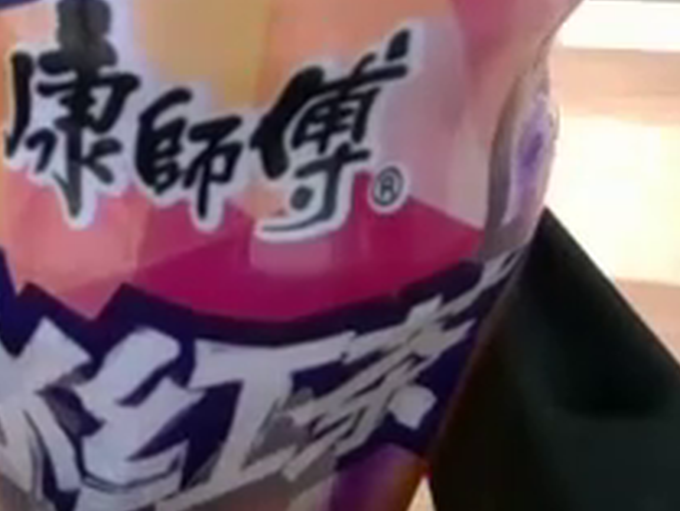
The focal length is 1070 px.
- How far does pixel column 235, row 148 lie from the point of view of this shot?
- Approximately 6.7 centimeters.
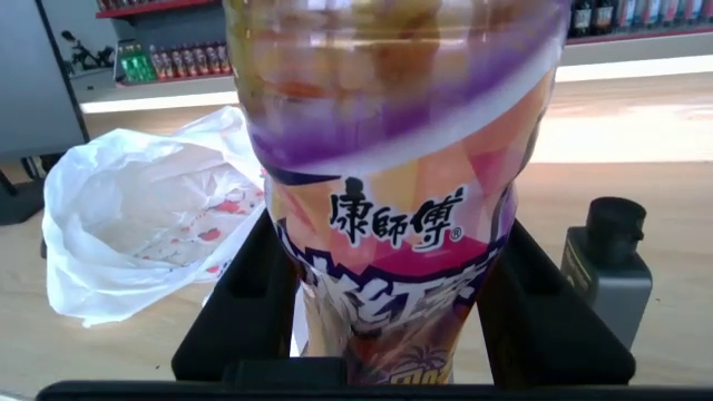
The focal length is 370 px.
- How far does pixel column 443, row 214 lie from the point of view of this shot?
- Approximately 6.8 centimeters.
